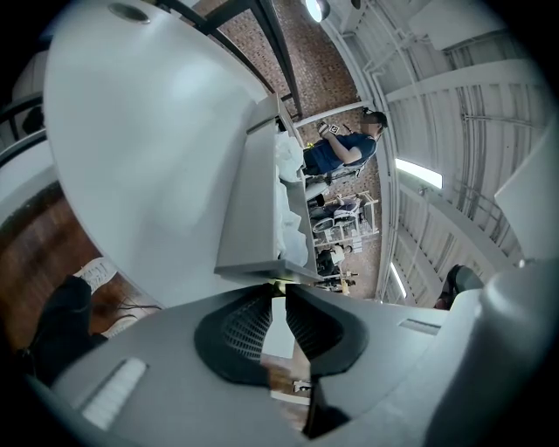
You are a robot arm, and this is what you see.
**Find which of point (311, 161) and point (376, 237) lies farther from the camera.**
Point (376, 237) is deeper.

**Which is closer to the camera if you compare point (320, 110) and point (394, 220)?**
Point (320, 110) is the nearer one.

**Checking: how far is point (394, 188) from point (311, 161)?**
About 2.87 m apart.

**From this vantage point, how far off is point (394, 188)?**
2.51 m or so.

